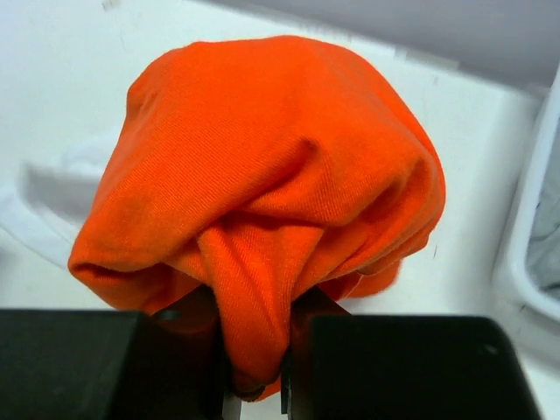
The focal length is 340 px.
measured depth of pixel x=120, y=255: 8.5 cm
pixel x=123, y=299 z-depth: 10.8 cm
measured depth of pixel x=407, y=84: 46.9 cm
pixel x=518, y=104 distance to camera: 45.6 cm
